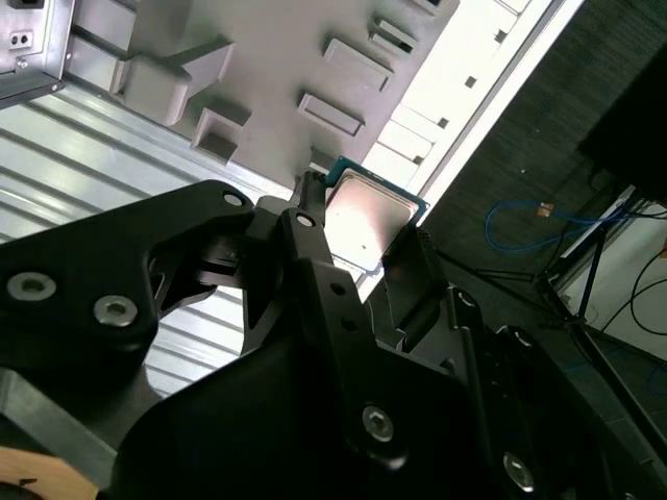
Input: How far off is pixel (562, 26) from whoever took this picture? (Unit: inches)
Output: 12.9 in
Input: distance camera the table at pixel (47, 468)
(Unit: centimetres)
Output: 85.3 cm
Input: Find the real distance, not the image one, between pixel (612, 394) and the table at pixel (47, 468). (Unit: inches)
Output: 52.6 in
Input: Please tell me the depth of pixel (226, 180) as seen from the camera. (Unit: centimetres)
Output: 40.3 cm
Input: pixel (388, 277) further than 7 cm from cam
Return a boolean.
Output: true
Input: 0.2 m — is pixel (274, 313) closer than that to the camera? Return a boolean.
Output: true
